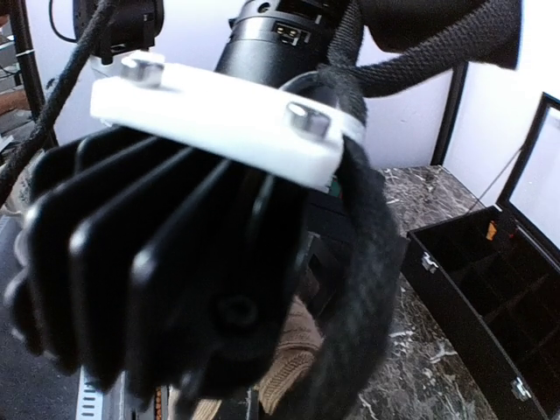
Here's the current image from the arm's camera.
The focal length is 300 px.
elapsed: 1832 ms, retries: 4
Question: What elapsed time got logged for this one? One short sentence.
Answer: The logged elapsed time is 1832 ms.

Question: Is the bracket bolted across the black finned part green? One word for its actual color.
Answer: White

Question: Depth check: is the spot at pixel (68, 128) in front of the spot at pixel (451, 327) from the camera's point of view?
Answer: no

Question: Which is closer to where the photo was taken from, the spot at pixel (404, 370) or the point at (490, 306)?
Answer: the spot at pixel (404, 370)

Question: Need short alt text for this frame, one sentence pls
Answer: Close-up of a robot arm with a black ribbed part and braided cables, working near a dark marbled surface and an open compartment box.

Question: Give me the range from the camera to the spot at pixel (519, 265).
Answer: 40.9 cm

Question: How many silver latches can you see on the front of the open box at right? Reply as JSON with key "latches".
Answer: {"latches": 2}

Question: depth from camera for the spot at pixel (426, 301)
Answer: 40.3 cm

